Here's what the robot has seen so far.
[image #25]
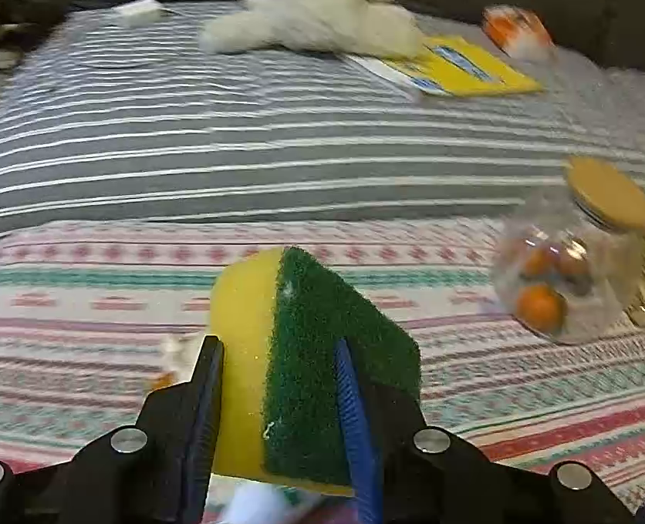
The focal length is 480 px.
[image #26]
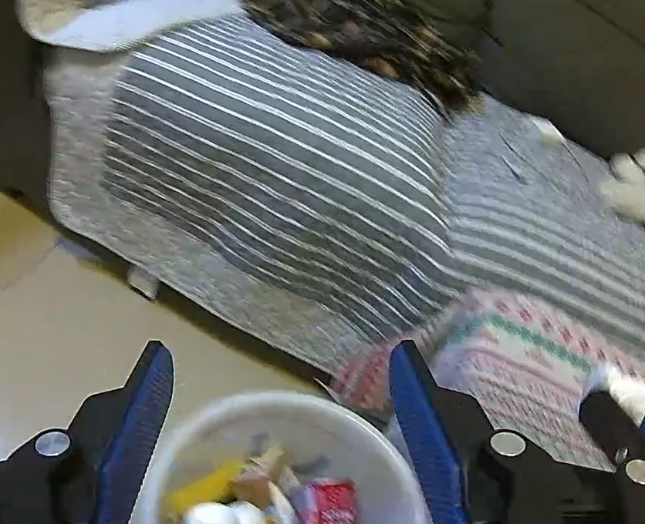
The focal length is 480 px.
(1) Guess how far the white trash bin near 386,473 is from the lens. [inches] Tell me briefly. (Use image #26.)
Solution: Estimated at 12.7 inches.
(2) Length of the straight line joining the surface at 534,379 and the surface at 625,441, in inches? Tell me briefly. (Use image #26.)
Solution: Around 11.2 inches.
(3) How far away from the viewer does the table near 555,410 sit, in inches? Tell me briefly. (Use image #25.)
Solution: Depth: 12.8 inches.
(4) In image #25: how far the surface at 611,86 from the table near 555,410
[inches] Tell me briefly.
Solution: approx 28.9 inches
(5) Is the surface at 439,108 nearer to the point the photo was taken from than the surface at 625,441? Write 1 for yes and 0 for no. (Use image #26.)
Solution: 0
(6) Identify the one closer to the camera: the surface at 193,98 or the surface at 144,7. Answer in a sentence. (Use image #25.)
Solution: The surface at 193,98 is the nearer one.
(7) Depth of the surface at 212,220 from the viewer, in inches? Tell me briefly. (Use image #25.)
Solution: 16.2 inches.
